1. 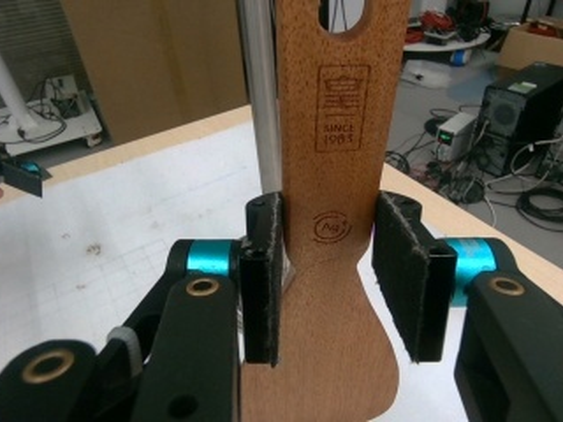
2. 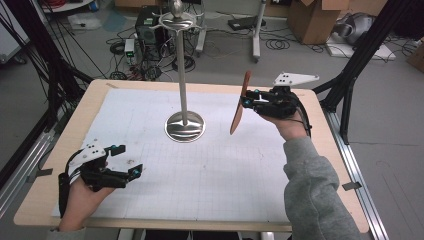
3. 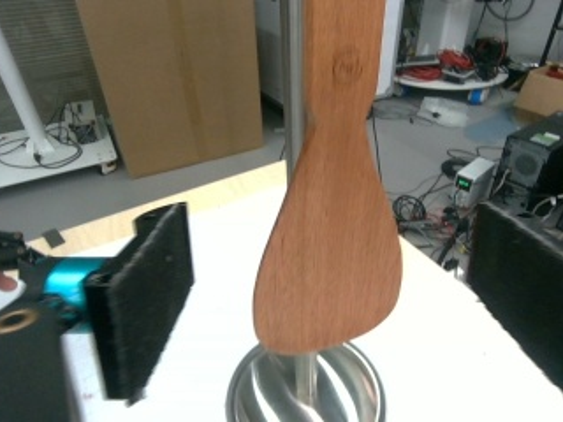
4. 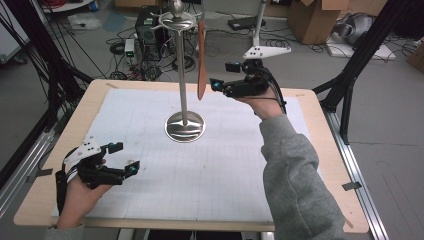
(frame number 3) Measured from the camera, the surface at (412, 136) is 90.7 inches away.
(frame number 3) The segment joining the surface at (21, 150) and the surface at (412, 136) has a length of 89.4 inches.
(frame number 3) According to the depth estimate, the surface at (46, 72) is 89.0 inches from the camera.
